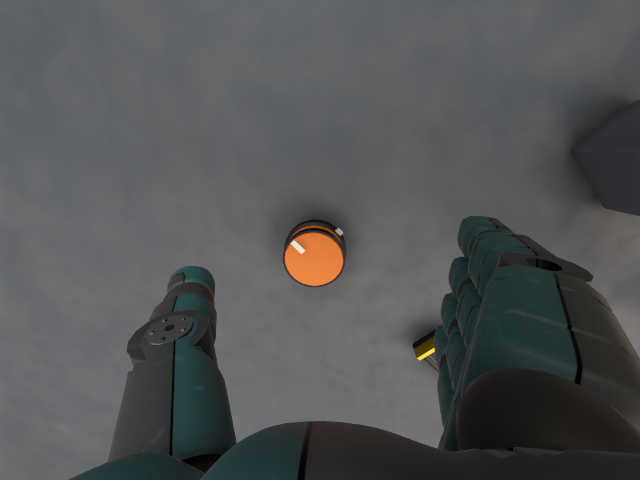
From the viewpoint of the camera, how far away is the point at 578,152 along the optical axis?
0.21m

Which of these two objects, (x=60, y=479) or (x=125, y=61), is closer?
(x=125, y=61)

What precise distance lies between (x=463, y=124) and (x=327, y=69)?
0.435 ft

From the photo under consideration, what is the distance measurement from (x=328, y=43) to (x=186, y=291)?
22.3cm

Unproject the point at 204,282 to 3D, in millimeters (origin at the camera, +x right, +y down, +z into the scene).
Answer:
(-76, 28, 157)

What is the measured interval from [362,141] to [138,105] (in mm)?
213

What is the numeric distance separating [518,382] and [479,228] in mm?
108

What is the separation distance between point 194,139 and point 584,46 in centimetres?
34.6

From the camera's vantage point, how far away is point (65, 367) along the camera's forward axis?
352 millimetres

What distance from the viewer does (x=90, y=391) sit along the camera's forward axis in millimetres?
369

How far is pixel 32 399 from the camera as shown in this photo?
0.38 meters

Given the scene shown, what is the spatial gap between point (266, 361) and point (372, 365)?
0.15m

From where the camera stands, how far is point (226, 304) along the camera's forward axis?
301mm

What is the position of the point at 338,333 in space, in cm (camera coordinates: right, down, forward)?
(2.4, 12.1, 31.1)

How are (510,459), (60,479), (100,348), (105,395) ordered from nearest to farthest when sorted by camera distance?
(510,459), (100,348), (105,395), (60,479)

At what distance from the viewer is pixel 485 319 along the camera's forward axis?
0.193 feet

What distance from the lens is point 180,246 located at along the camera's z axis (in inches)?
10.83

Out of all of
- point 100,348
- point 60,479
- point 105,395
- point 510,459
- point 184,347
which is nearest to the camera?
point 510,459

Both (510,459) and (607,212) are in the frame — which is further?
(607,212)

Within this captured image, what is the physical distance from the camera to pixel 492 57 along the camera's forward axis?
0.20 meters

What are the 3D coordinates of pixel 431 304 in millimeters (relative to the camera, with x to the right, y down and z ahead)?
(135, 78, 290)

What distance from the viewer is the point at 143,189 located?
0.830 ft
